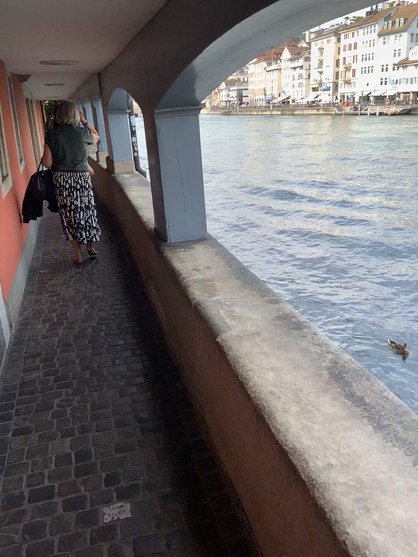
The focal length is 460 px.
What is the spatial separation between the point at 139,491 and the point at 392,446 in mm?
1118

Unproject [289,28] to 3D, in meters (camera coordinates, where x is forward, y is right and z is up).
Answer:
(1.46, 0.26, 0.77)

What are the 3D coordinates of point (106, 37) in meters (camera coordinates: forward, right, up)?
(3.03, -0.66, 1.54)

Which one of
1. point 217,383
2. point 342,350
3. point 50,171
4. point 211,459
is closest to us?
point 342,350

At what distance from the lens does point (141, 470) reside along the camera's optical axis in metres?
2.03

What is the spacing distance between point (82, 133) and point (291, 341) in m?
3.64

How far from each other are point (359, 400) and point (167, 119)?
2157mm

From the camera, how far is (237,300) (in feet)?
7.19

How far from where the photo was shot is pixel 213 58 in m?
1.85

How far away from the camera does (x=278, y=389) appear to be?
58.6 inches

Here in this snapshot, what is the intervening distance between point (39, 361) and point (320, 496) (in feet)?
7.61

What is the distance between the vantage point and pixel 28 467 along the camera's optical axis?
2066 mm

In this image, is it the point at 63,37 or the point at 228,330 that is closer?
the point at 228,330

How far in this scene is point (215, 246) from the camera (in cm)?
303

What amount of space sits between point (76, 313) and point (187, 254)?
51.5 inches

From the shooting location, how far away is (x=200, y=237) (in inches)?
125

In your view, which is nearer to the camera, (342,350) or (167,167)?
(342,350)

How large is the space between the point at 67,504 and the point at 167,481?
1.34 feet

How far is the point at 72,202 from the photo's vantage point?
15.6 feet

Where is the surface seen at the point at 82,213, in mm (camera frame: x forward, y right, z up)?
(4828, -1304, 616)

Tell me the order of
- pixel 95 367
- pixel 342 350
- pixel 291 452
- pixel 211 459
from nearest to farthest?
pixel 291 452 → pixel 342 350 → pixel 211 459 → pixel 95 367

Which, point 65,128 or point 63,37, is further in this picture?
point 65,128

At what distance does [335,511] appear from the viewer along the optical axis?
3.43 feet
